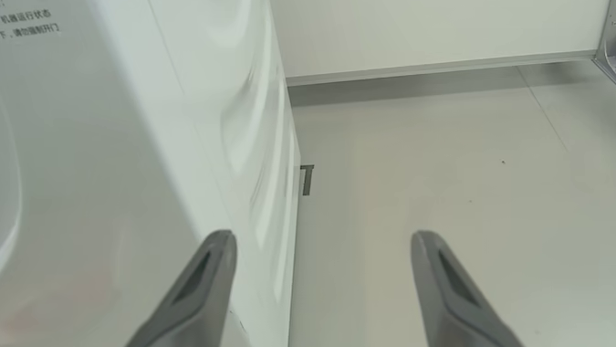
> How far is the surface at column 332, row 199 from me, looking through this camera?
Looks like 0.769m.
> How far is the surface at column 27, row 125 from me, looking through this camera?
Looks like 0.240m.
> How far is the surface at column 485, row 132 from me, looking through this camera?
Looks like 0.857m.
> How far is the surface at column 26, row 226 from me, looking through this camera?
Looks like 0.287m.
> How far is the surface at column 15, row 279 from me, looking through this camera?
Looks like 0.322m.
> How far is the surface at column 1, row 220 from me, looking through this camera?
Looks like 0.309m.
